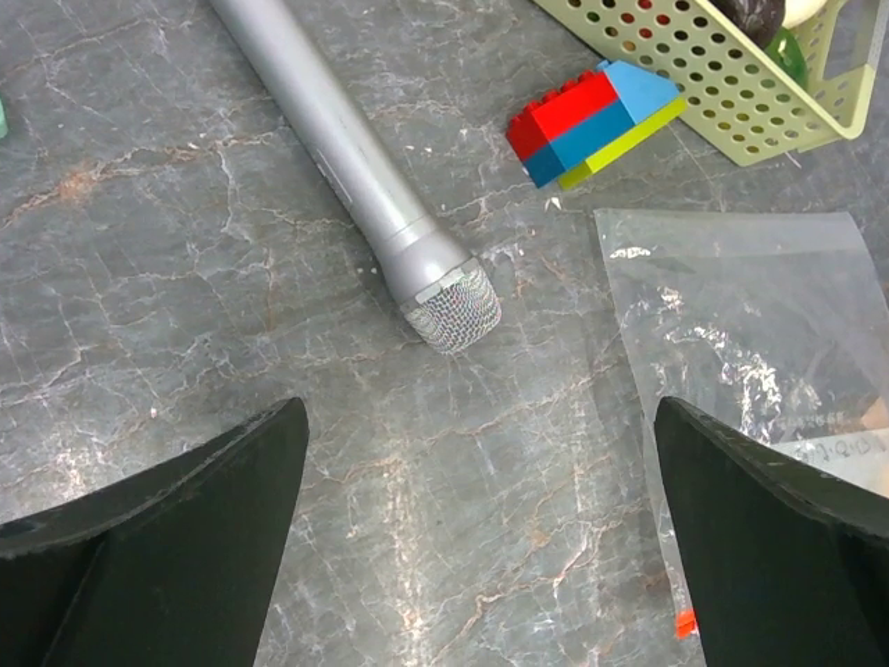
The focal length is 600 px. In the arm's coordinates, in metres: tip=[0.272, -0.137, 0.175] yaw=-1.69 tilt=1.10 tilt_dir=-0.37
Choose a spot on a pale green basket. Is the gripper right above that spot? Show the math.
Pale green basket: at (754, 114)
Going straight down, the gripper lands at: (339, 423)
Offset right in the image ≈ 0.248 m
Offset up in the image ≈ 0.196 m
Image right, in the arm's axes = (cos(yaw), sin(yaw)) = (cos(-1.69), sin(-1.69)) = (-0.119, -0.993)
Image up, in the arm's axes = (-sin(yaw), cos(yaw)) = (0.993, -0.119)
Move = offset right × image right + offset up × image up = 0.248 × (-0.119, -0.993) + 0.196 × (0.993, -0.119) = (0.165, -0.270) m
New position = tip + move = (0.272, -0.137) + (0.165, -0.270) = (0.437, -0.407) m
Length of the move = √(0.165² + (-0.270)²) = 0.316 m
Lined up (within 0.02 m)? 0.316 ≥ 0.02, so no
